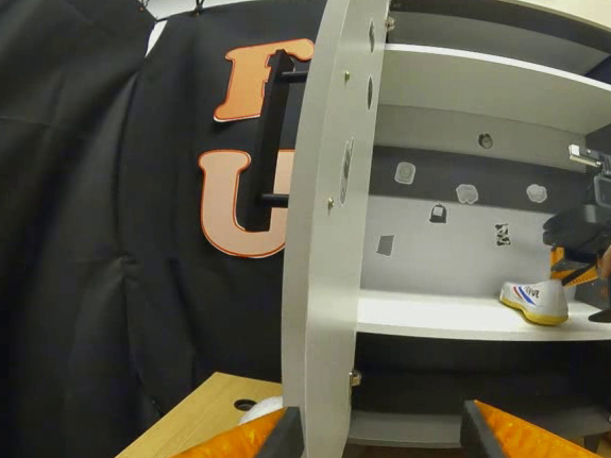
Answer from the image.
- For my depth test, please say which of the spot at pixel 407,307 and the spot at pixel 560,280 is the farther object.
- The spot at pixel 407,307.
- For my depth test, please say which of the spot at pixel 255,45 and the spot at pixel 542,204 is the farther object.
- The spot at pixel 255,45.
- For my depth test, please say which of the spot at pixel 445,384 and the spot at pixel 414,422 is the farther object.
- The spot at pixel 445,384.
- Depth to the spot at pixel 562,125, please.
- 53.5 cm.
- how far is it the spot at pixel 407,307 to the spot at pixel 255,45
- 95.5 cm.
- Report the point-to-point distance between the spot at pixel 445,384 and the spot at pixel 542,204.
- 44.2 cm.
